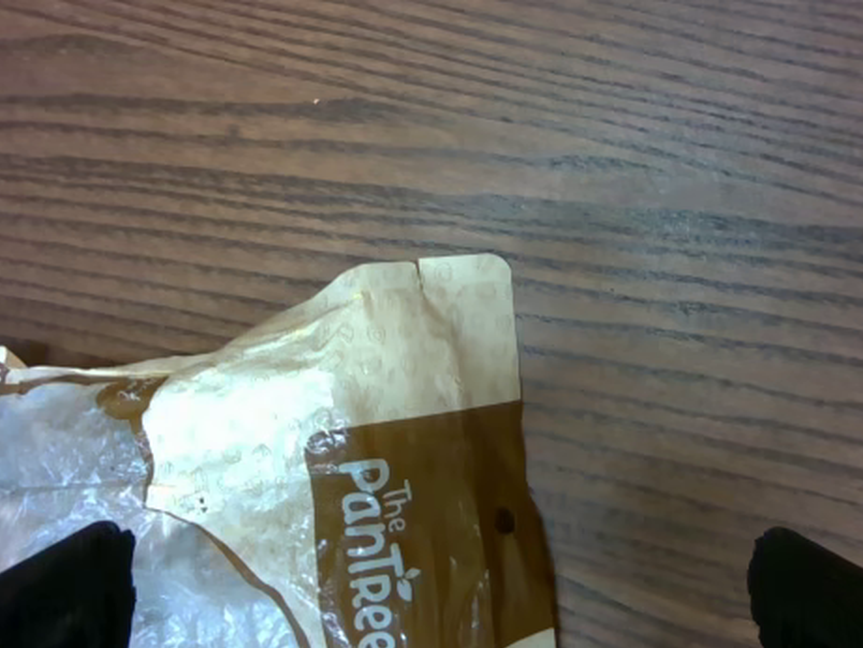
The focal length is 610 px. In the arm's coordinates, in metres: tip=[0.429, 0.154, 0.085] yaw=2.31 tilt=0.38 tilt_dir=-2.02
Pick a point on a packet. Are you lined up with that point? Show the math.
Packet: at (304, 459)
Spot straight below the gripper: (501, 433)
Offset right in the image ~ -0.050 m
Offset up in the image ~ -0.003 m
Image right, in the arm's axes = (cos(yaw), sin(yaw)) = (cos(2.31), sin(2.31)) = (-0.674, 0.739)
Image up, in the arm's axes = (-sin(yaw), cos(yaw)) = (-0.739, -0.674)
Move = offset right * image right + offset up * image up = -0.050 * (-0.674, 0.739) + (-0.003) * (-0.739, -0.674) = (0.036, -0.035) m
Goal = tip + move = (0.429, 0.154) + (0.036, -0.035) = (0.465, 0.119) m
Distance to move = sqrt(0.036**2 + (-0.035)**2) = 0.050 m
Lined up (within 0.02 m)? 0.050 >= 0.02, so no
